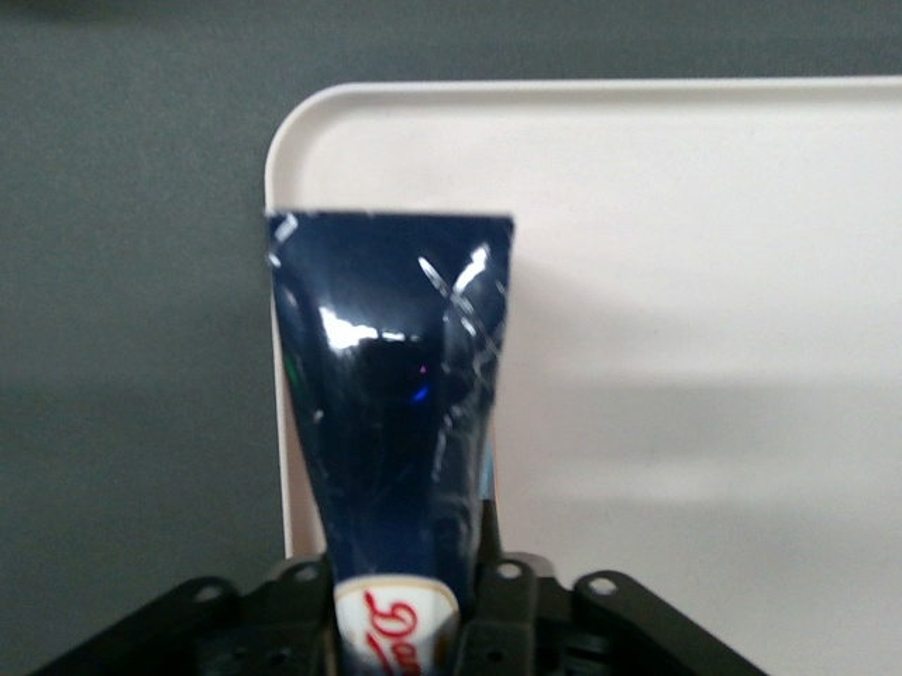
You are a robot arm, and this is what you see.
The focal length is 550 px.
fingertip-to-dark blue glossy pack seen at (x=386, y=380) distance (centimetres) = 8.8
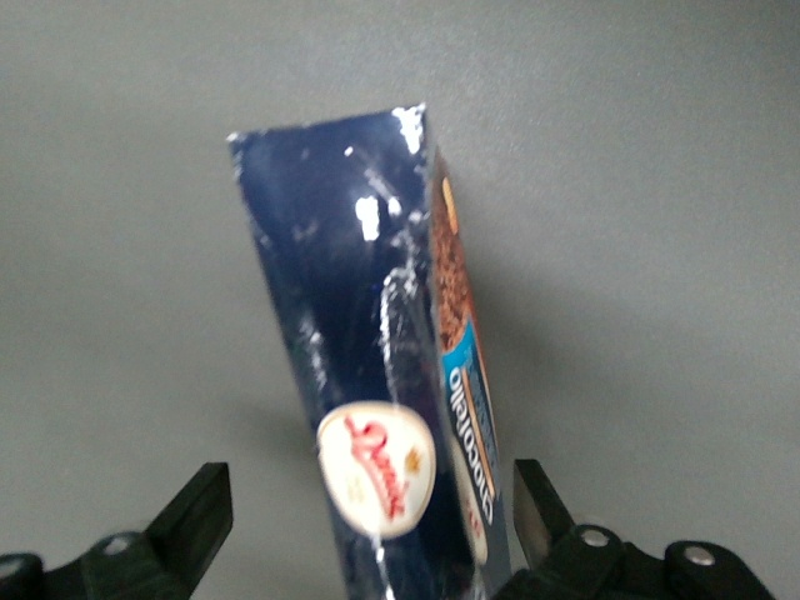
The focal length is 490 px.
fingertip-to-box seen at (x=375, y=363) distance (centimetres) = 7.0
